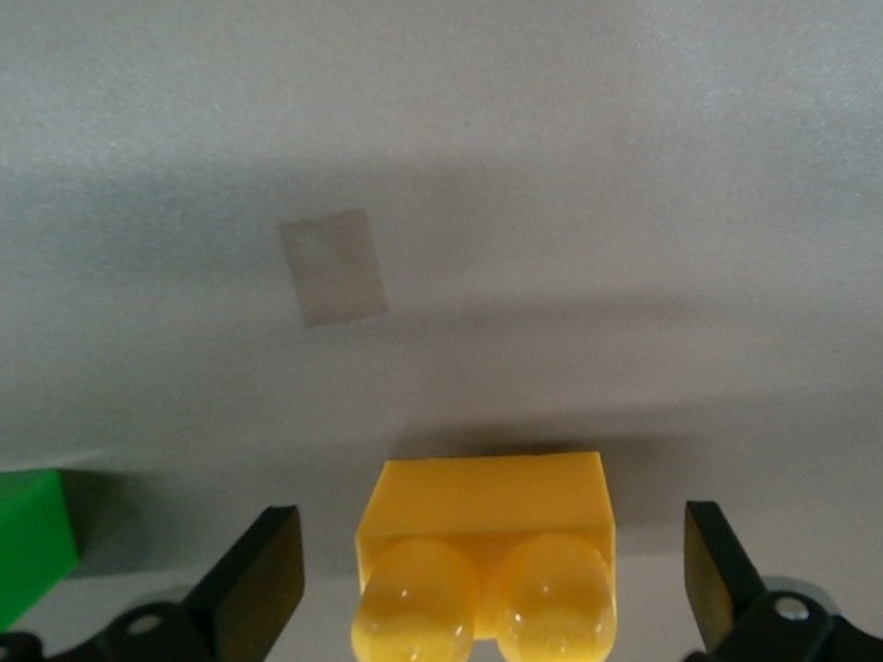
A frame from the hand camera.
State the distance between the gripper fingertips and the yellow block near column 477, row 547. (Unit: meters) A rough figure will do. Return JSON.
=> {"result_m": 0.01}
